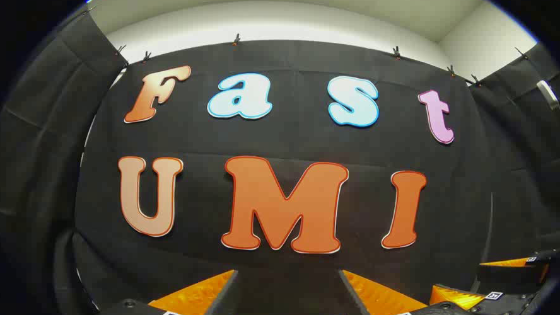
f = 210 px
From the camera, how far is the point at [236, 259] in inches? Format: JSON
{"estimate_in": 21.6}
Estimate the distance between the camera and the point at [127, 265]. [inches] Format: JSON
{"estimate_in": 21.6}
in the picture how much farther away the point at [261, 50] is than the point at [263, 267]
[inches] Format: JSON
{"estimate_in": 6.5}
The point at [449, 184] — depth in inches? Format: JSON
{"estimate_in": 23.2}
